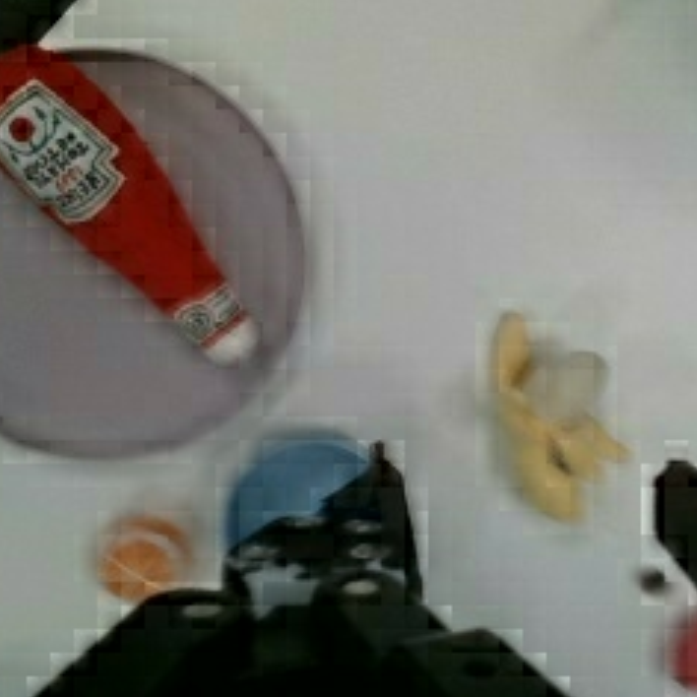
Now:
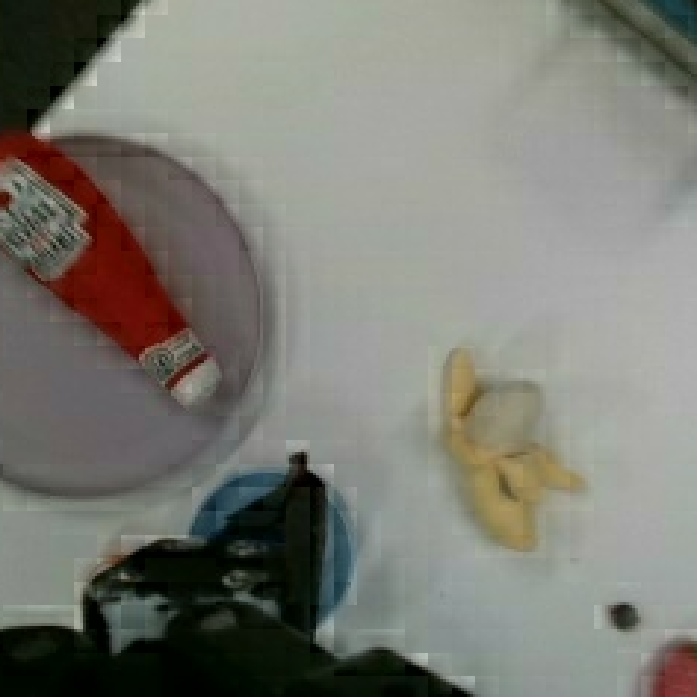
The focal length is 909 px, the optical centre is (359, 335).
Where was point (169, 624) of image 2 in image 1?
on the gripper
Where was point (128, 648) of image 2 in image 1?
on the gripper
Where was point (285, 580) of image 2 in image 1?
on the gripper
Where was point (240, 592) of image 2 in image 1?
on the gripper
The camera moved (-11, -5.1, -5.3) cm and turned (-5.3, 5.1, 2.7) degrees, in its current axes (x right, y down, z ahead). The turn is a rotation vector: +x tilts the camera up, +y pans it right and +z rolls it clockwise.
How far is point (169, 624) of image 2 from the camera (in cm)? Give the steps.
In image 1: it moves with the camera, so can't triangulate
Depth ≈ 10.6 cm
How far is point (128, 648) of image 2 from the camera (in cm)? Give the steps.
In image 1: it moves with the camera, so can't triangulate
Depth ≈ 10.6 cm
